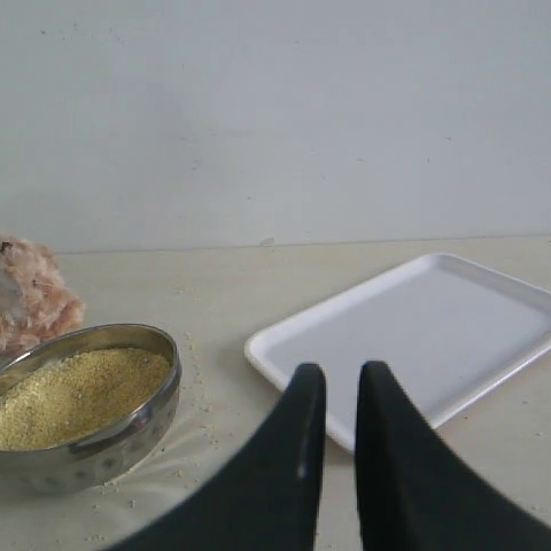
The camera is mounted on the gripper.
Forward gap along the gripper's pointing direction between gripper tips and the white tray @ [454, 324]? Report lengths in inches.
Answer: 14.2 in.
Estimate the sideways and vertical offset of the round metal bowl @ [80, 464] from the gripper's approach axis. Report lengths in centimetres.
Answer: 15.8 cm left, 17.0 cm down.
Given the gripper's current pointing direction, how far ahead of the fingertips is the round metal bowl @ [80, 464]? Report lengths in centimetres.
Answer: 17.9 cm.
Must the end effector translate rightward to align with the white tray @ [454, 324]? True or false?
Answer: True.
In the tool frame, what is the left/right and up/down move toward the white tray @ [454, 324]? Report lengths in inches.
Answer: 4.1 in right, 6.8 in down.
